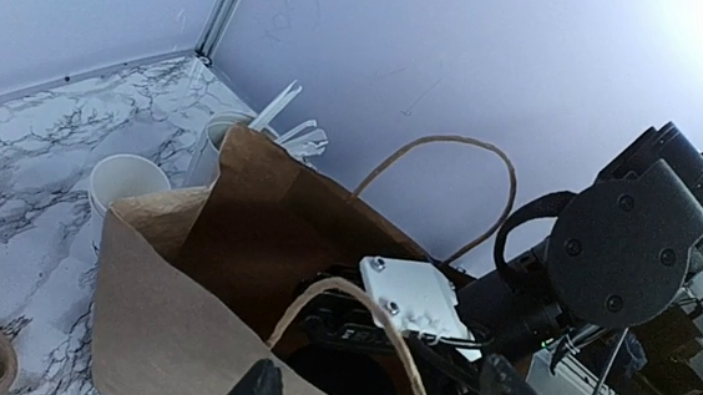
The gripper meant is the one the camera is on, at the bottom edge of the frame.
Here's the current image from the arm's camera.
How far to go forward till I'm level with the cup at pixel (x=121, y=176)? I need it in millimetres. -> Approx. 288 mm.
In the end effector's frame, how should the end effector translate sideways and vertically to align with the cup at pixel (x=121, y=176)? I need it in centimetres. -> Left: 27.5 cm, then down: 9.4 cm.
